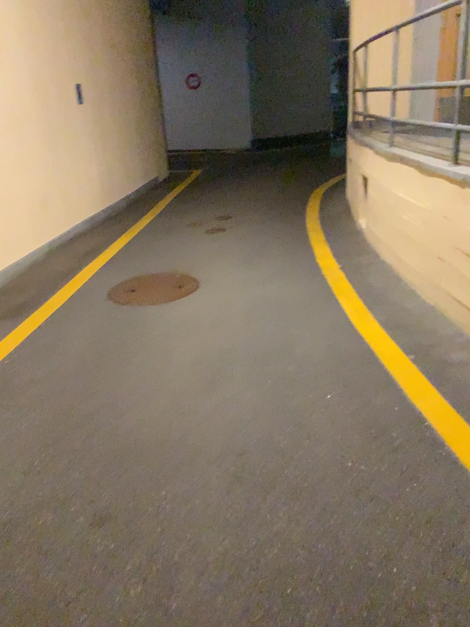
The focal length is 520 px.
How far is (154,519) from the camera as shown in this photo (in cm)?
191

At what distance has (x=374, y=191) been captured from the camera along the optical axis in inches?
174

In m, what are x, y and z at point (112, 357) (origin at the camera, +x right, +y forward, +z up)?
(-0.75, 3.20, -0.31)

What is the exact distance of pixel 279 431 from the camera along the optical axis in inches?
92.9

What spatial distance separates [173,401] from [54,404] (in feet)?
2.11

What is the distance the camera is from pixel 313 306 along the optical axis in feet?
12.1

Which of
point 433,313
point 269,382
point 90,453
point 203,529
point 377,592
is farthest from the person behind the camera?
point 433,313

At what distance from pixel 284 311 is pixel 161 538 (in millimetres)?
2074

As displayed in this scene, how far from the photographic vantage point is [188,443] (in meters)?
2.32

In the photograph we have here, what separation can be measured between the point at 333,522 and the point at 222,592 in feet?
1.53

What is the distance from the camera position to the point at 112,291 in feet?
14.1

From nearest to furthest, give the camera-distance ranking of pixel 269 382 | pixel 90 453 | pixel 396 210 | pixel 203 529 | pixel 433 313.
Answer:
pixel 203 529
pixel 90 453
pixel 269 382
pixel 433 313
pixel 396 210

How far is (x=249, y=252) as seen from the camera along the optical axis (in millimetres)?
4996

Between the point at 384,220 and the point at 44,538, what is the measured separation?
3.47 metres

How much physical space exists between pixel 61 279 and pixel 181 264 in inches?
42.6

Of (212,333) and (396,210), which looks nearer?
(212,333)

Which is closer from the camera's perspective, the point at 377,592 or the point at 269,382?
the point at 377,592

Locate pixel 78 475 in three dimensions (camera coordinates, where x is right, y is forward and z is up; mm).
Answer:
(-653, 2176, -706)

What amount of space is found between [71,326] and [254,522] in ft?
7.70

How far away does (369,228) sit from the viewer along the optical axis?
4.72 meters

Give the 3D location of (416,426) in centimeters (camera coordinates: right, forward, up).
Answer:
(81, 232, -53)

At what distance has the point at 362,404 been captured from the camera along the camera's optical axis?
8.22ft
